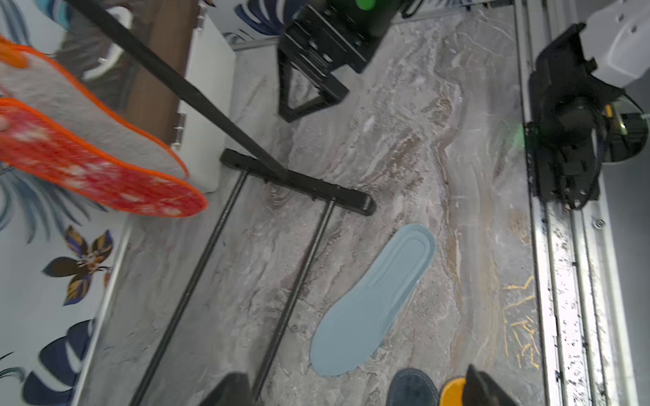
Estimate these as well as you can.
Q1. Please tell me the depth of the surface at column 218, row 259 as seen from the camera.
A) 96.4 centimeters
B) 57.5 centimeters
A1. B) 57.5 centimeters

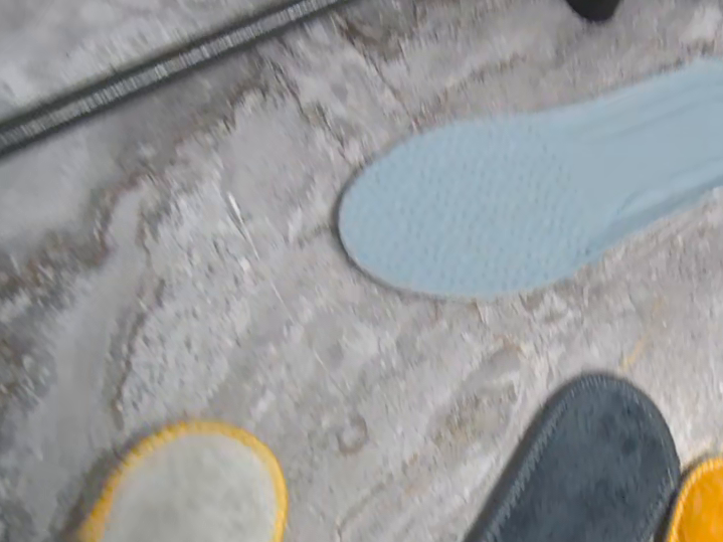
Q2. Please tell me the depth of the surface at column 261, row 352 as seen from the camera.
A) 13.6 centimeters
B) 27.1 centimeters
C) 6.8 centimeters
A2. B) 27.1 centimeters

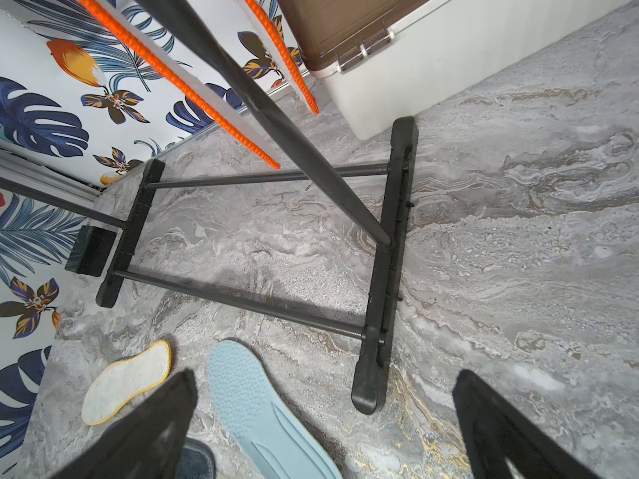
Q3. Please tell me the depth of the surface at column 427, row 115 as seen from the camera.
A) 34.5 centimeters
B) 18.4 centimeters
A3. A) 34.5 centimeters

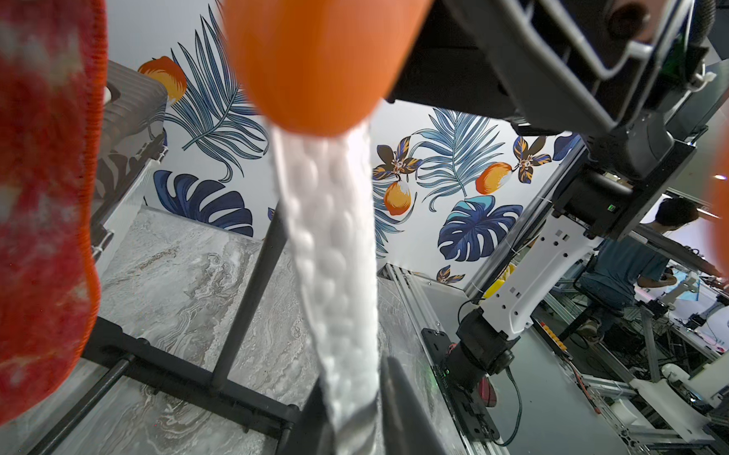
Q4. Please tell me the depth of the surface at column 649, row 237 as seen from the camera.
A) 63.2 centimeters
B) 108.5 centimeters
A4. A) 63.2 centimeters

